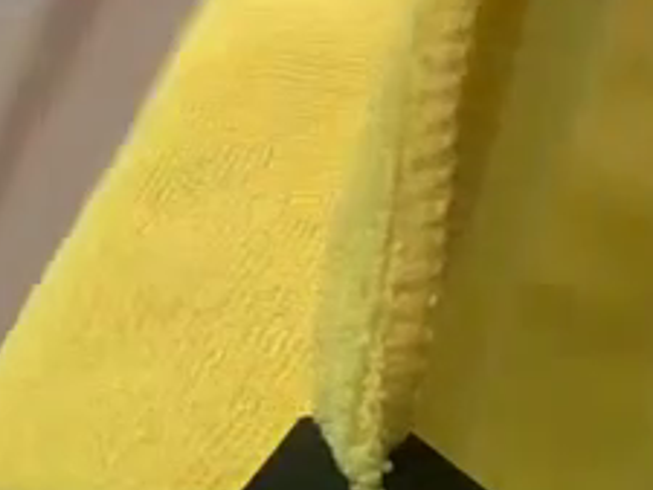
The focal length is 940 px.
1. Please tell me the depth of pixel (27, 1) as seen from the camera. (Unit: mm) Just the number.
210
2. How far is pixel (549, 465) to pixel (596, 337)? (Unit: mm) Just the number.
25
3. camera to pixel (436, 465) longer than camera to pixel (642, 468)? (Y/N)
N
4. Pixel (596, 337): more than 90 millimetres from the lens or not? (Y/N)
Y
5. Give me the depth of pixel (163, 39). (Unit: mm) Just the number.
206
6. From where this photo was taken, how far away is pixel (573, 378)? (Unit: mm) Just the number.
171
